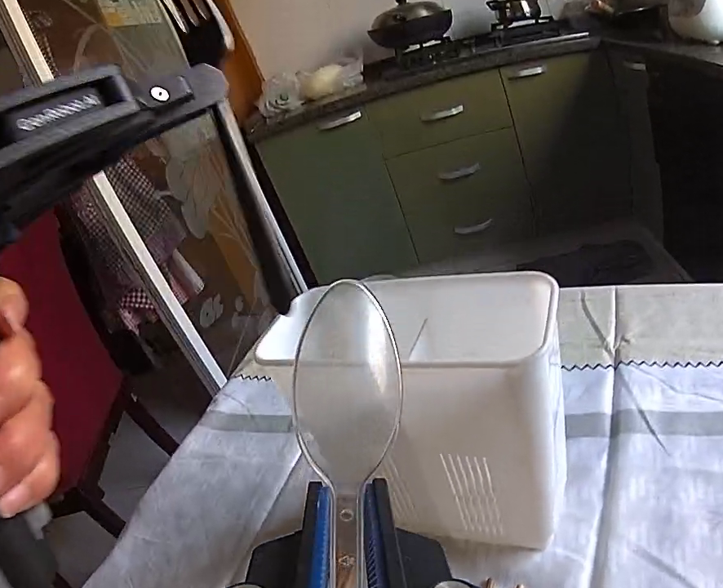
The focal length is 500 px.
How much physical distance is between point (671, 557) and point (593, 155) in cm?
171.6

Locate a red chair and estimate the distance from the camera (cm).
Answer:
[58, 347], 103.6 cm

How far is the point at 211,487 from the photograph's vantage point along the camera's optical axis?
405 millimetres

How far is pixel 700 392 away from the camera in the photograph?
1.023 feet

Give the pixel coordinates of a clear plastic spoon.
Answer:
(350, 363)

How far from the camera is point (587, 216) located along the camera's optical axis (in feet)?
5.87

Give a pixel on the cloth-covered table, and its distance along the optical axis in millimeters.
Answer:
(711, 461), 262 millimeters

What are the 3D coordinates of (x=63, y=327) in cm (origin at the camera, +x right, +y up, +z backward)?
(-72.0, -5.8, -106.8)

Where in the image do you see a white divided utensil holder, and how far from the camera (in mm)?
[474, 404], 203 mm

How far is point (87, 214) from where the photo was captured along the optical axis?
109.7 cm

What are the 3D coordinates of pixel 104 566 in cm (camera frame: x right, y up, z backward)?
(-23.0, -23.5, -35.7)

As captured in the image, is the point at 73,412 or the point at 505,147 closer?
the point at 73,412

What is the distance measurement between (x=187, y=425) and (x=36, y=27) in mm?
1425

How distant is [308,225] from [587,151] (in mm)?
1071

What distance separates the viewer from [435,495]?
0.26 meters

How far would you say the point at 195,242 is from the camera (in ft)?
3.92

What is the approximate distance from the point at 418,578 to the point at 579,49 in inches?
70.81

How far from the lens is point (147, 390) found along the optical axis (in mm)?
2045

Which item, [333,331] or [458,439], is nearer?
[333,331]

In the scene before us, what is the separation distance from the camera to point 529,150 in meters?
1.68

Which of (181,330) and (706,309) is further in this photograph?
(181,330)
